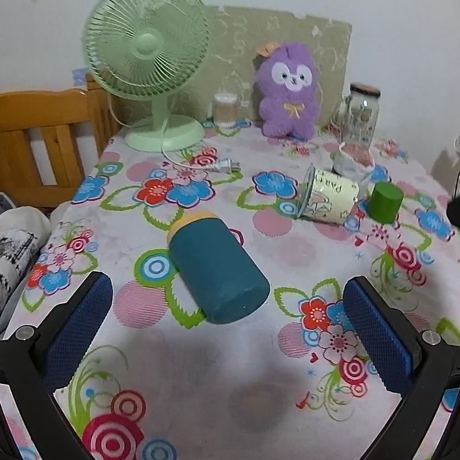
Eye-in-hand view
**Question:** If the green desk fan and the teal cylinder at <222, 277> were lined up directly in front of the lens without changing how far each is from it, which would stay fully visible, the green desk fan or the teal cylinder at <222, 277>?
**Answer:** the teal cylinder

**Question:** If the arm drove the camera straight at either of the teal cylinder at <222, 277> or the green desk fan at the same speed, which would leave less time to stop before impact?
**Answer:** the teal cylinder

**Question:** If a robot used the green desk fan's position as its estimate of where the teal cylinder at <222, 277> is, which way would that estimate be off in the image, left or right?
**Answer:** left

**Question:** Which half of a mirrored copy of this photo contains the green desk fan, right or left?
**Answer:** right

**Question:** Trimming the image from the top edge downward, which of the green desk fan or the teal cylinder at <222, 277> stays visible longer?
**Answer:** the teal cylinder

